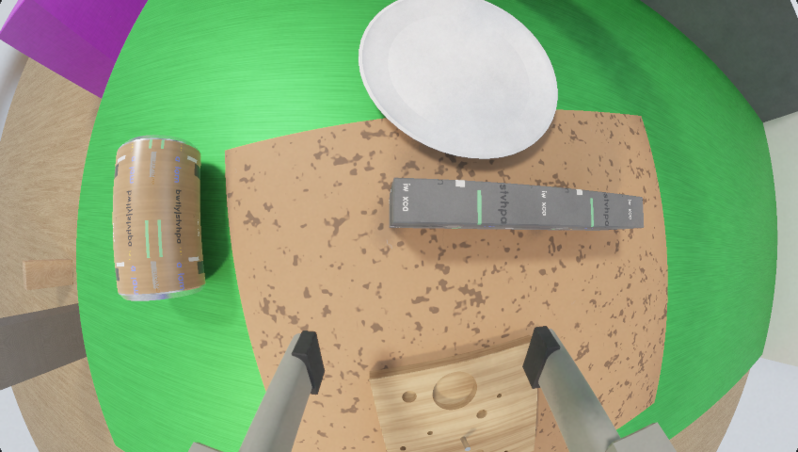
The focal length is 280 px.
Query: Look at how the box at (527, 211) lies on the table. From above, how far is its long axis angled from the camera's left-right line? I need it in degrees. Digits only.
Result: 1
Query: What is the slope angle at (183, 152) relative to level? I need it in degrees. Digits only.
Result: 76
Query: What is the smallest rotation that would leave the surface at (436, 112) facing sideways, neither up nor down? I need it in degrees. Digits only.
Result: 90
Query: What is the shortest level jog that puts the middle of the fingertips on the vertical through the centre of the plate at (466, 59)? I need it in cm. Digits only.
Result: 20.4
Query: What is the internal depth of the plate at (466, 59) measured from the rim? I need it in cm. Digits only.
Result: 1.2
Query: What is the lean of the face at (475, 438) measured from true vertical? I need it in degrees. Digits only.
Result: 90
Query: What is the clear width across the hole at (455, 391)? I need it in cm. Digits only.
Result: 3.6
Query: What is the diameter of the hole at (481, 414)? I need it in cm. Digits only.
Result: 1.0
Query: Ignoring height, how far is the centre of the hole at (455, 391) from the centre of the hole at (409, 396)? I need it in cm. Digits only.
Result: 3.5
